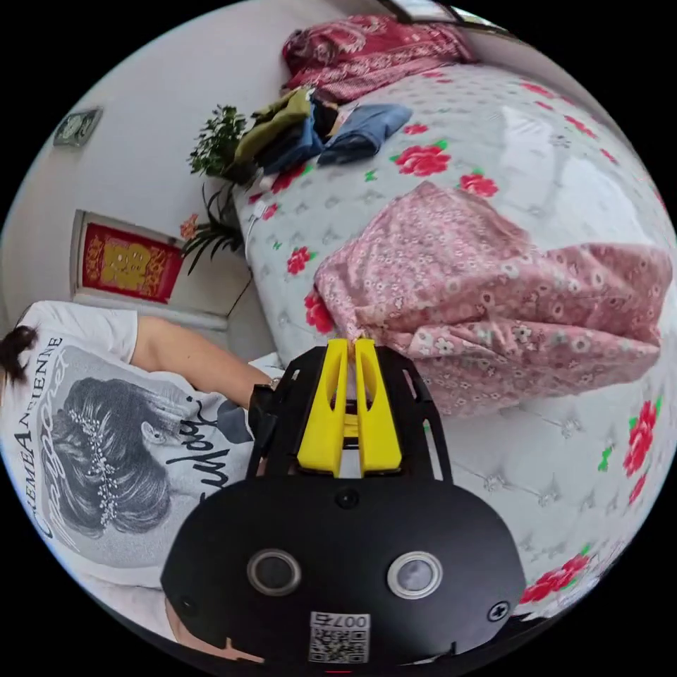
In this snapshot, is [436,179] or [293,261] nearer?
[436,179]

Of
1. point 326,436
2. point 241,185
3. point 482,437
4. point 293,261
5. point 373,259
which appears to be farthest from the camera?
point 241,185

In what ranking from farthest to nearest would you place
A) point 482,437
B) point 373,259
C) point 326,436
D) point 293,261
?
point 293,261 → point 373,259 → point 482,437 → point 326,436

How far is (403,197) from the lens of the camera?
307 mm

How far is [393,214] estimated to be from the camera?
308 mm

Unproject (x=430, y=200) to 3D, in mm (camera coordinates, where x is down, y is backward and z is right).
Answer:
(-257, -272, 158)

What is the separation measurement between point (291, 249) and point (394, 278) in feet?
0.98

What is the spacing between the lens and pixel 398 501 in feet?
0.14

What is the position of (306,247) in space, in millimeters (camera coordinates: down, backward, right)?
(-234, -433, -82)

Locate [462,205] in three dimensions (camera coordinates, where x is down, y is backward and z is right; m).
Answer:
(-0.233, -0.241, 0.201)

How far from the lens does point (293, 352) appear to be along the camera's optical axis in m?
0.41

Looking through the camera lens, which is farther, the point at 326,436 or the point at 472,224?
the point at 472,224

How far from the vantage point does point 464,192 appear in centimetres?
23.9

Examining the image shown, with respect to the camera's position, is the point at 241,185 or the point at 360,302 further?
the point at 241,185

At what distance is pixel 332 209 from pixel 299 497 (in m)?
0.52

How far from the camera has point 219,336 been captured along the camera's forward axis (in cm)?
193.2

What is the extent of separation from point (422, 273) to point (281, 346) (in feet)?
1.06

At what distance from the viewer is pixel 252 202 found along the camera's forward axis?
641 millimetres

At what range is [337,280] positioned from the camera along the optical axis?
0.36 metres

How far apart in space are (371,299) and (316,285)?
0.466ft

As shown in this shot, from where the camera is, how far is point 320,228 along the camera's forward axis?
16.49 inches

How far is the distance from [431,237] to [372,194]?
0.630 feet

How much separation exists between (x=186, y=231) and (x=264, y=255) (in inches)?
34.22
